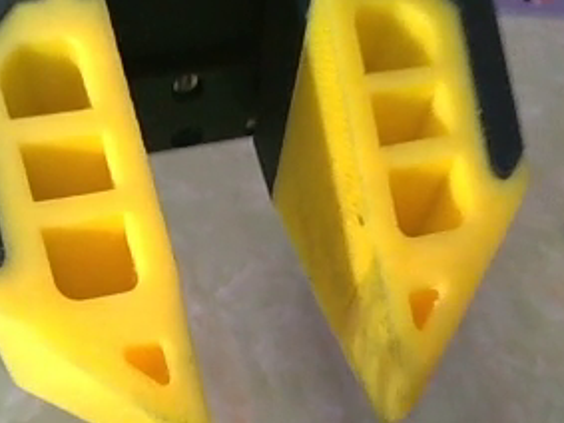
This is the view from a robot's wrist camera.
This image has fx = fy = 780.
Checking: how far is point 112,384 from my camera right now? Give it in centimeters. Use a full sentence.
From the viewpoint of this photo, point 112,384 is 9.5 cm away.

Could you estimate how far point 319,146 is from the camera? Give it in centimeters. Use a full sentence.
The depth of point 319,146 is 12.5 cm.

Estimate the camera's range to point 232,342. Give it in centimeters. Use a full sentence.
Point 232,342 is at a depth of 37.7 cm.

Verify: point 309,272 has smaller depth from the camera than point 184,420. True or false?
false

How far does point 347,88 lie from the point of view of this shot? Give it in centimeters. Use a full sentence.
The z-distance from the camera to point 347,88 is 11.2 cm.

What's the camera depth reading for point 32,164? Give it in centimeters. Use a full sentence.
Relative to the camera, point 32,164 sits at a depth of 10.2 cm.

How far off is point 32,164 from point 112,384? Give it in centimeters. Use a full sentence.
Measured point to point, point 112,384 and point 32,164 are 3.1 cm apart.

